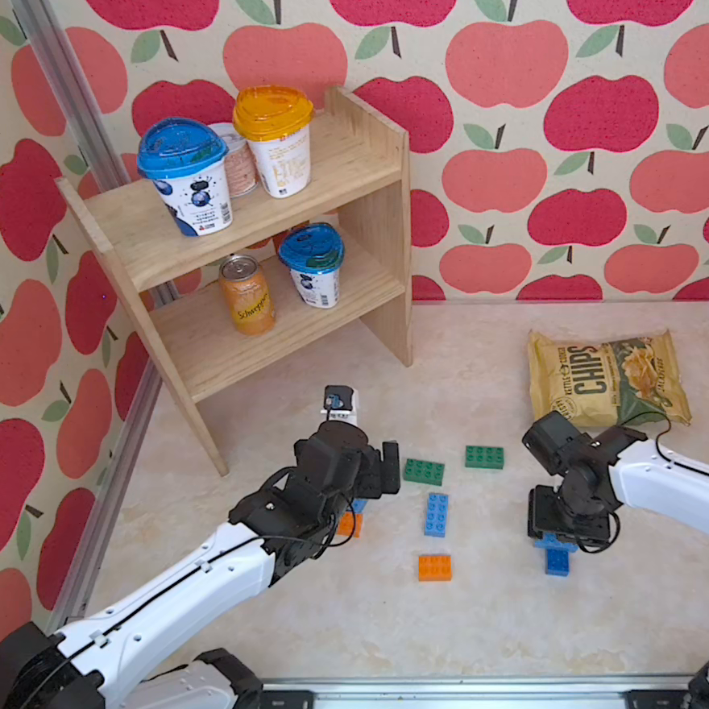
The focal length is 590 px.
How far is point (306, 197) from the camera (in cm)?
76.4
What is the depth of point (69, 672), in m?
0.44
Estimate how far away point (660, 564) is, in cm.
89.4
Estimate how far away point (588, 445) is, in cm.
67.3
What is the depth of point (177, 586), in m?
0.50
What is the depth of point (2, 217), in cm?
76.5
